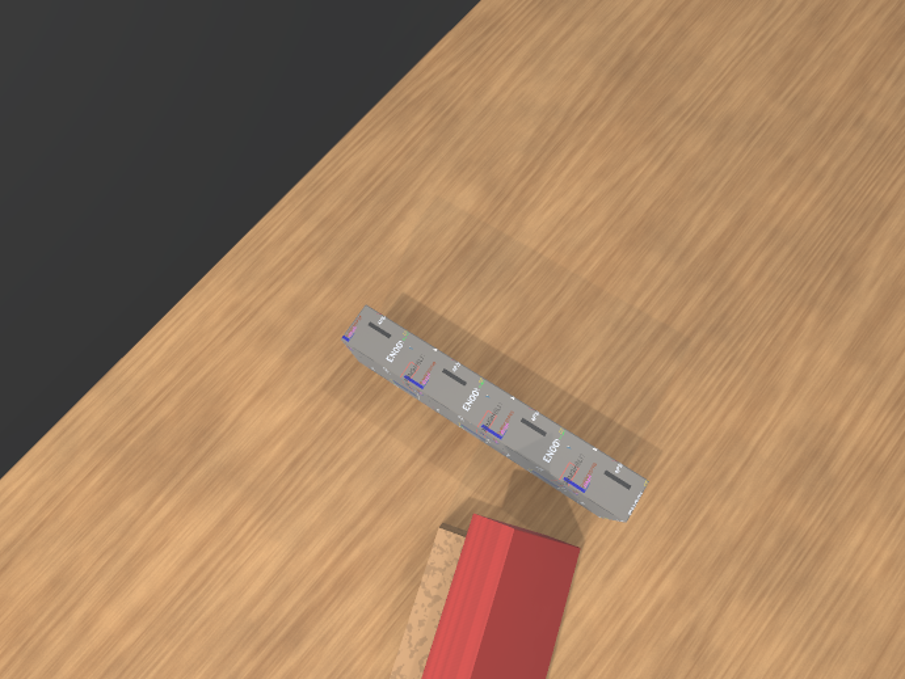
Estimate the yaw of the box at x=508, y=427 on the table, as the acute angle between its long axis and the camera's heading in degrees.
53°
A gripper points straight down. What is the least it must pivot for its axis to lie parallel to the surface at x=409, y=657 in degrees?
90°
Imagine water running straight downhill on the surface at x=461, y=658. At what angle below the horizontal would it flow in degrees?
33°
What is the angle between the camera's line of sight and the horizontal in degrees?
74°
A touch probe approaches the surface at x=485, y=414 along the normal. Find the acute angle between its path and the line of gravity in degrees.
0°
